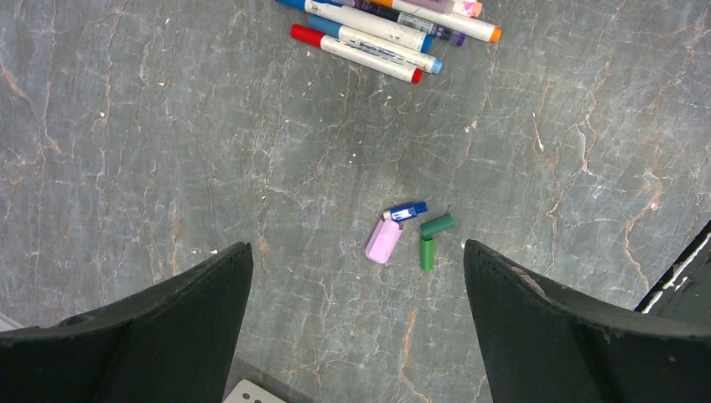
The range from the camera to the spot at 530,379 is 0.09 meters.
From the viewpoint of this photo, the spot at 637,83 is 0.29 meters away.
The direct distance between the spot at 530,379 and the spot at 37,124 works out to 0.52 meters.
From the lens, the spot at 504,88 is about 0.31 meters away.
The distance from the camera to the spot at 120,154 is 0.38 meters.
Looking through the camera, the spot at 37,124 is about 0.39 meters away.
